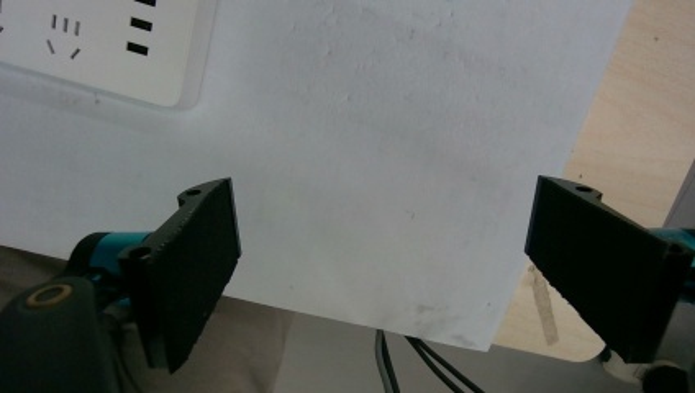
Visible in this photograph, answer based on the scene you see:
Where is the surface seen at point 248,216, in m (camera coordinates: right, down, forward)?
(-0.072, 0.014, 0.263)

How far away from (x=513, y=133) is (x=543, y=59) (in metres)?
0.054

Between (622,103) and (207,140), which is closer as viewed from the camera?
(207,140)

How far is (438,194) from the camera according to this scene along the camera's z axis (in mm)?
266

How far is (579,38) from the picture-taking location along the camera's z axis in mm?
248

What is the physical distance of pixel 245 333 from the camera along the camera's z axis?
0.417 metres

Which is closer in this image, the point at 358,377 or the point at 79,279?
the point at 79,279

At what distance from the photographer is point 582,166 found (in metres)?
0.281

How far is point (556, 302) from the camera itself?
12.11 inches

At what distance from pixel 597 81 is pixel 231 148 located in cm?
26.7

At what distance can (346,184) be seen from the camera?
0.261 m

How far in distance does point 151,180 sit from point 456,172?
0.221 meters

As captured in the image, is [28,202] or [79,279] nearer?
[79,279]

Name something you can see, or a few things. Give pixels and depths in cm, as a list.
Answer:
- power strip (99, 49): 20.7 cm

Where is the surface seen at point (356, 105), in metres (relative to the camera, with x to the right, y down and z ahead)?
(0.007, -0.065, 0.250)

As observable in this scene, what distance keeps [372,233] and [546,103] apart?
0.158 metres

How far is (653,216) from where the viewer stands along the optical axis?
0.960 feet

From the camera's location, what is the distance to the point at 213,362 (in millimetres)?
410
